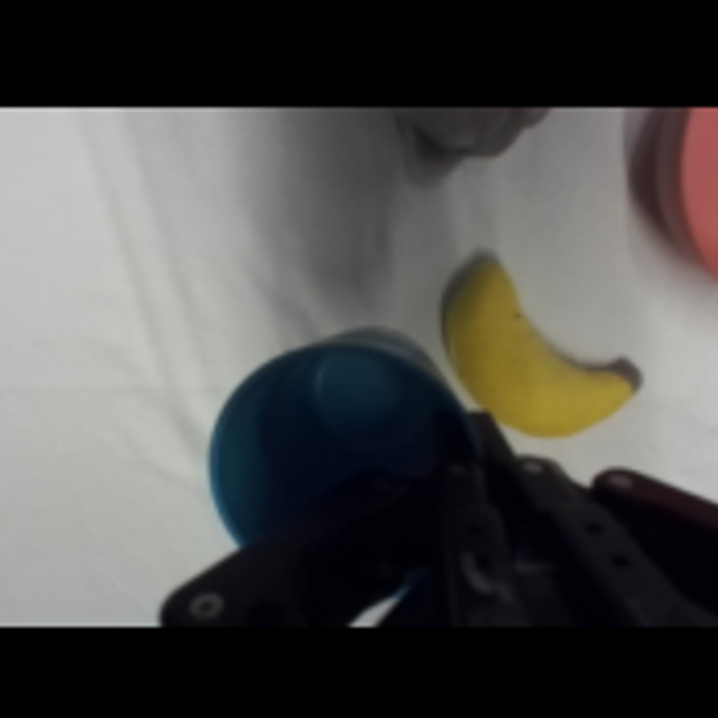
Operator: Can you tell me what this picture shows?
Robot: A dark robot gripper is at a blue cup on a white cloth, with a yellow banana beside it and parts of a grey object and a pinkish-red object at the edges.
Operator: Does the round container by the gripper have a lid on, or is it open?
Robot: It is open, with no lid on it.
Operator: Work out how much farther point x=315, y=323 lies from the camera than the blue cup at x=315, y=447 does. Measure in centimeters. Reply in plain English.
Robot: 13.9 cm, approximately.
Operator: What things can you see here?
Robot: Blue cup, banana, dark gripper, white cloth, part of a grey object, part of a pinkish-red object
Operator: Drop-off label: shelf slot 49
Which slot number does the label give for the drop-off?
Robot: Slot 49
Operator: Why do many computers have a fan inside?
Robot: The fan moves air over hot parts to keep them from overheating.
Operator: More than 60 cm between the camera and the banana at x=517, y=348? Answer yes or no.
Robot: No
